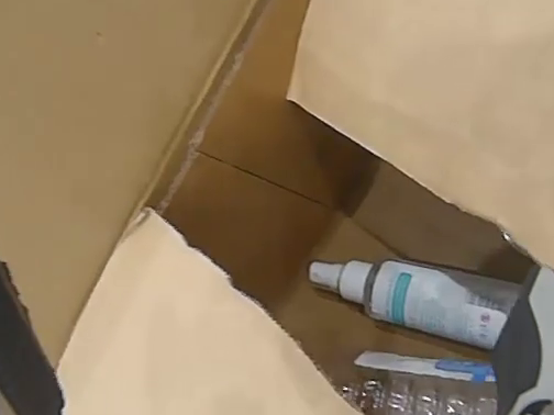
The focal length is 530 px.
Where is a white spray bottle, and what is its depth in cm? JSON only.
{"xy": [412, 290], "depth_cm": 30.2}
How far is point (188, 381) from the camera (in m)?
0.219
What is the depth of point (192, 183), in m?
0.271
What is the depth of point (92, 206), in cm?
25.0
